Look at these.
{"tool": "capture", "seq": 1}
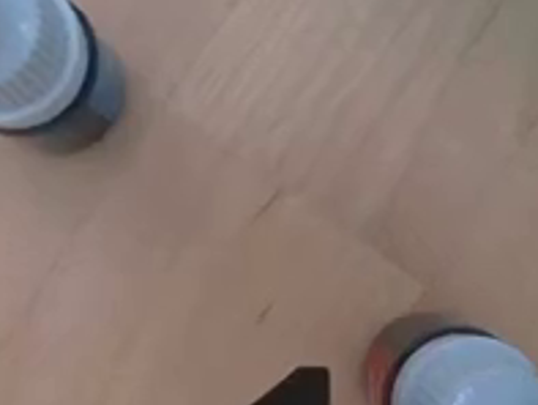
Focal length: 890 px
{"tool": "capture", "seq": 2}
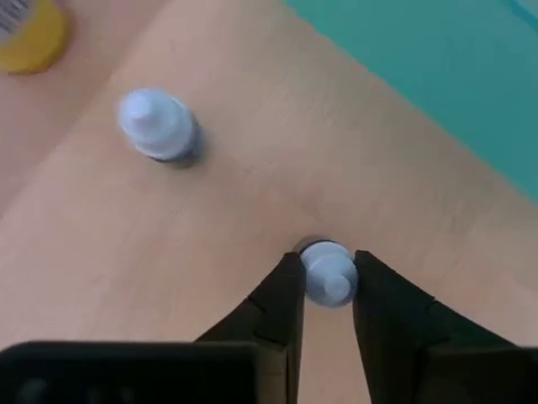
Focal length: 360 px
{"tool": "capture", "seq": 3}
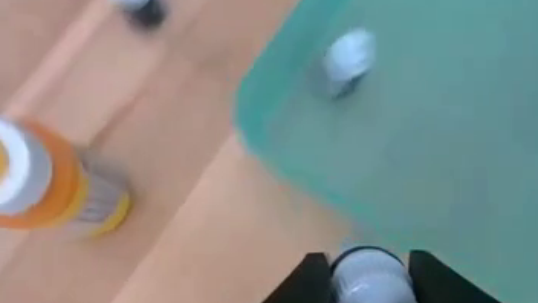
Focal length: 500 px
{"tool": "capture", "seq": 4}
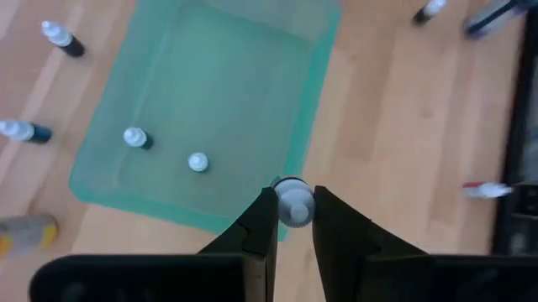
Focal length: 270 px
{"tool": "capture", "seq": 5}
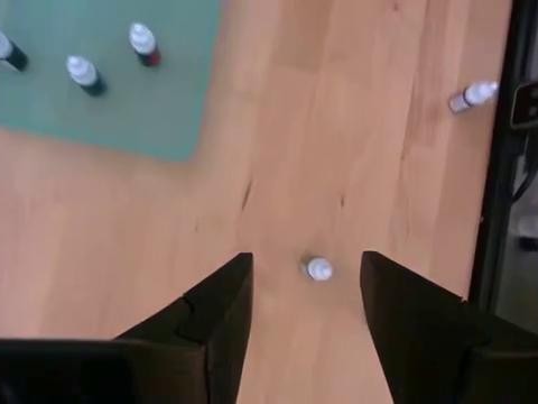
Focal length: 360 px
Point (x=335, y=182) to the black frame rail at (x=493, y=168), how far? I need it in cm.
17.0
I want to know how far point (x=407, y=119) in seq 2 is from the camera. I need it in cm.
13.6
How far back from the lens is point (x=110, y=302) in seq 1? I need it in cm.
12.9
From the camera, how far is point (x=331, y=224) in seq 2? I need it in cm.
13.3
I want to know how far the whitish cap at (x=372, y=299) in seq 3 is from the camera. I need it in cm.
8.3
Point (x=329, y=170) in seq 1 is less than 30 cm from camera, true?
Yes.
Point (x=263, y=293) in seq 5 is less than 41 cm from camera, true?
Yes.
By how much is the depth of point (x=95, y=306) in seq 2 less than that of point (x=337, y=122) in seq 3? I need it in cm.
11.3
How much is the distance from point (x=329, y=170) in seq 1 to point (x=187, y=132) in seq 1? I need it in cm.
2.1
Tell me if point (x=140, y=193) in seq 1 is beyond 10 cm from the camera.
Yes.
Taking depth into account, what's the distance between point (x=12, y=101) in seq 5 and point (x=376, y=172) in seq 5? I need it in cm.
32.0
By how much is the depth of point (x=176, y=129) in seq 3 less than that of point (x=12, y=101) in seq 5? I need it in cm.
4.9
